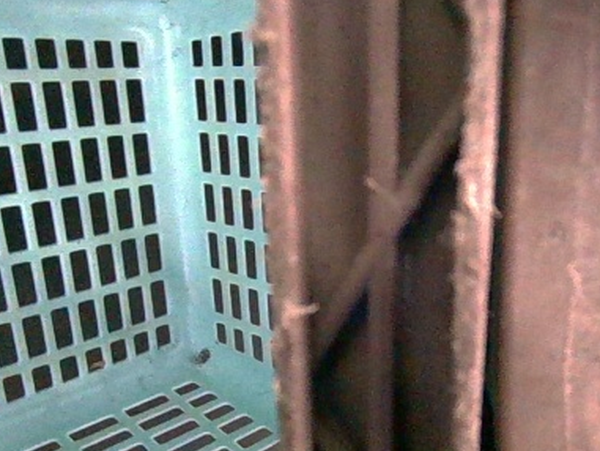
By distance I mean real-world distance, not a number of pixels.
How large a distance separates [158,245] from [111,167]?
49 millimetres

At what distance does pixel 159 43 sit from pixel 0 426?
20.5 cm

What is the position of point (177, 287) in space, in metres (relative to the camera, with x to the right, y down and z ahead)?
(-0.069, 0.036, 0.368)

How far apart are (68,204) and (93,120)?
0.043 m

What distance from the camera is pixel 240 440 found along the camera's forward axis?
31.7 cm

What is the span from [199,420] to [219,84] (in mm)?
174

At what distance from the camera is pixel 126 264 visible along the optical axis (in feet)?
1.142

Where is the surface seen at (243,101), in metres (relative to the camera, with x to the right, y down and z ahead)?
(-0.026, -0.059, 0.315)

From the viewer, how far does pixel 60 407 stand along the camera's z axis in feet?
1.095

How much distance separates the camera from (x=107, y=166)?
335mm

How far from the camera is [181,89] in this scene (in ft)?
1.115

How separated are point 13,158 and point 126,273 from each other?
0.261 feet

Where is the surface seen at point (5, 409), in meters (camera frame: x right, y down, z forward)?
(-0.143, 0.090, 0.319)

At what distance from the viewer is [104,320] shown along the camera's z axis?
34.5cm

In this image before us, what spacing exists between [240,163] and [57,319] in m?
0.121

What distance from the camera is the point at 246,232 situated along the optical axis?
34.3cm

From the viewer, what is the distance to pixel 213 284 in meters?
0.366

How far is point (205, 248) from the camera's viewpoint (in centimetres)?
36.3
